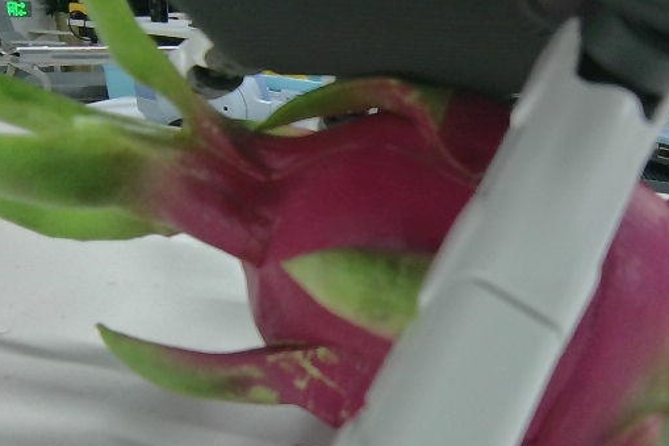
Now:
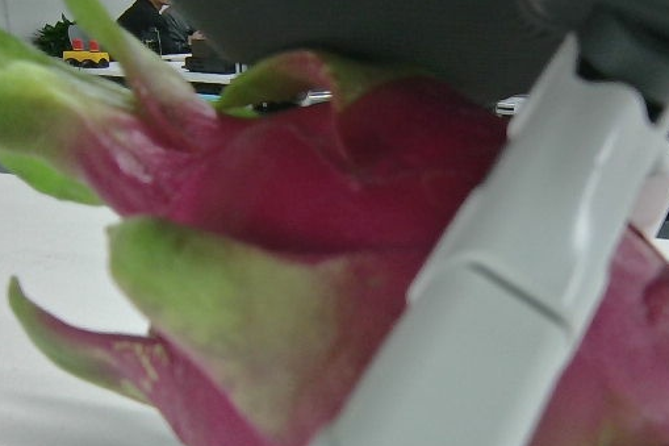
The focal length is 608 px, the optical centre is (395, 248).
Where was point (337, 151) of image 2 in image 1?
moved
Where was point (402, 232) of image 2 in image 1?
out of view
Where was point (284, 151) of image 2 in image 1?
moved
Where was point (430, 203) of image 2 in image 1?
out of view
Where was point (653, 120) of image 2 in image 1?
on the gripper
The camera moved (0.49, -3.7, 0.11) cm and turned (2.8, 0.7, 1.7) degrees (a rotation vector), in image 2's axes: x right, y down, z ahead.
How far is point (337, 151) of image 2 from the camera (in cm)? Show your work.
Same point in image 1: it moved, so can't triangulate
Estimated depth ≈ 8.6 cm
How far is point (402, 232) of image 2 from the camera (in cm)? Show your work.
Same point in image 1: out of view, so can't triangulate
Estimated depth ≈ 8.0 cm
